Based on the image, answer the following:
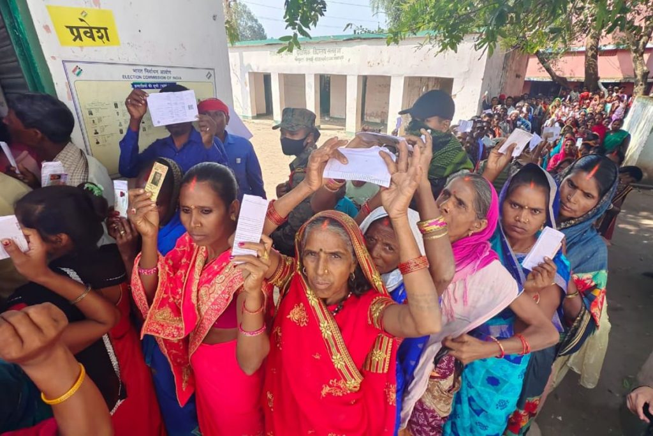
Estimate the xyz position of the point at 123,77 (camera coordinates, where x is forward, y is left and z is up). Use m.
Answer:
(2.55, 1.62, 1.12)

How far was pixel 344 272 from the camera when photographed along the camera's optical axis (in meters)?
1.57

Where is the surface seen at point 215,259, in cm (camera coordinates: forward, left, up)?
(181, 63, -24)

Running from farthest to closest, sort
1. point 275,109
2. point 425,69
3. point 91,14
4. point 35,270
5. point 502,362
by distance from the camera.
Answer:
point 275,109 → point 425,69 → point 91,14 → point 502,362 → point 35,270

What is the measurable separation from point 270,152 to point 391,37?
8.60 meters

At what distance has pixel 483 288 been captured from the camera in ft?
5.73

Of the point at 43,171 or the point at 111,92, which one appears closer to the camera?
the point at 43,171

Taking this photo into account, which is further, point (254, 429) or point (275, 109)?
point (275, 109)

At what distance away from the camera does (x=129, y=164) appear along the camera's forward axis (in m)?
2.64

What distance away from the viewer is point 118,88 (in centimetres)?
255

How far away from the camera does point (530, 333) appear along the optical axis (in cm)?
174

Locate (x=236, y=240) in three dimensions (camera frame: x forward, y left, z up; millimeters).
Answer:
(1273, 360, -89)

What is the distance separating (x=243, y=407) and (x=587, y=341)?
2738 millimetres

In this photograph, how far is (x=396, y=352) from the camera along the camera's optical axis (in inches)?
64.1

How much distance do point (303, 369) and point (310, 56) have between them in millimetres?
15625

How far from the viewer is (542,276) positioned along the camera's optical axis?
176 centimetres

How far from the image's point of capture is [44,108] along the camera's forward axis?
2.05 meters

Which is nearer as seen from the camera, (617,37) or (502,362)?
(502,362)

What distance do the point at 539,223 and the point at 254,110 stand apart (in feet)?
63.2

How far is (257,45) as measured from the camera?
16391mm

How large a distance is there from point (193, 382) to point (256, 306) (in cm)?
105

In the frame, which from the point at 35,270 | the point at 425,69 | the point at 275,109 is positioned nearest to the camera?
the point at 35,270

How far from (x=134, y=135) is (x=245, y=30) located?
4859cm
